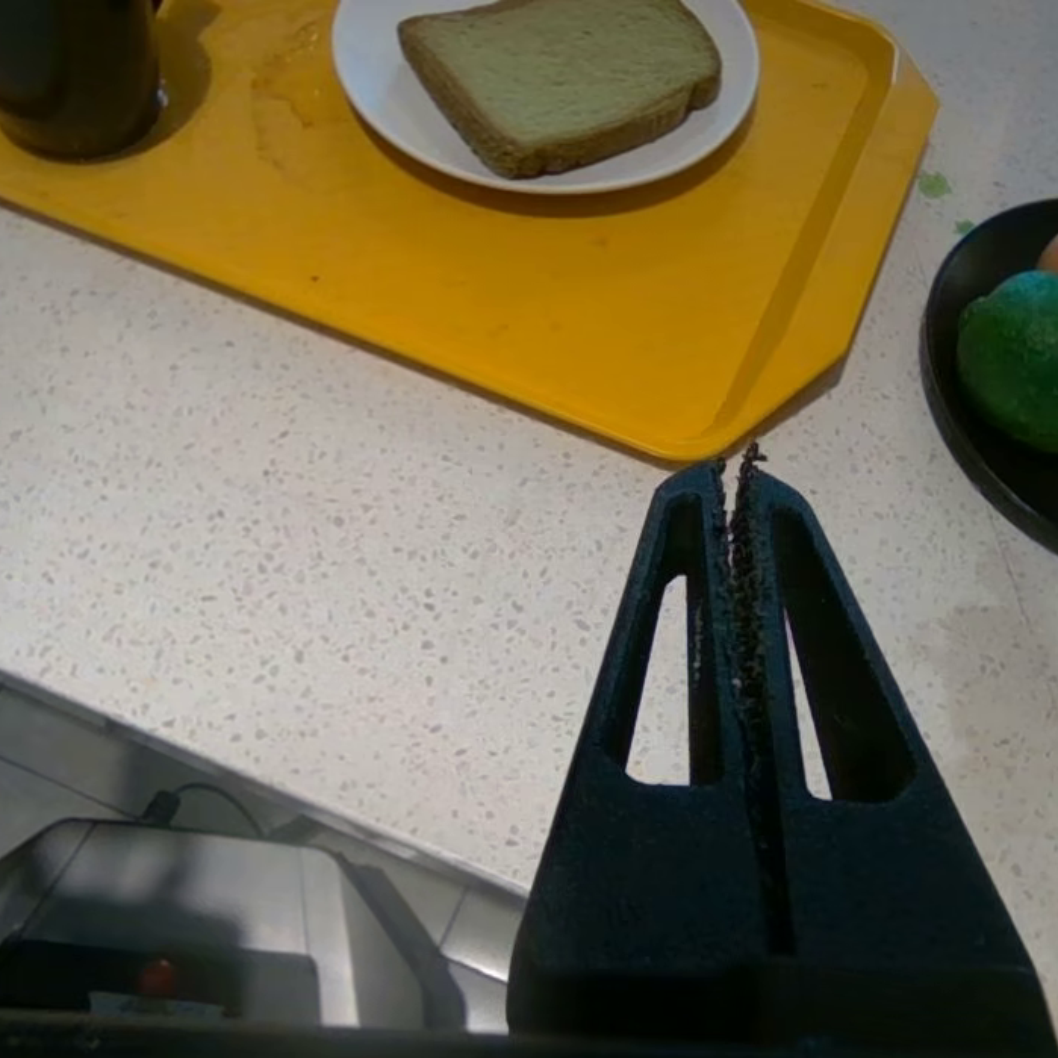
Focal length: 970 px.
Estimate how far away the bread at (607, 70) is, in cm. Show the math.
True size ≈ 13.4 cm
Edge pixels: (438, 104), (714, 49)
Apparent size = √((714 - 438)² + (104 - 49)²) = 281 px
Distance = focal length × true size / apparent size = 970 × 13.4 / 281 = 46.3 cm
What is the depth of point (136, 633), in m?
0.334
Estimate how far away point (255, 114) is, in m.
0.447
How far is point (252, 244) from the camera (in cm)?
41.2
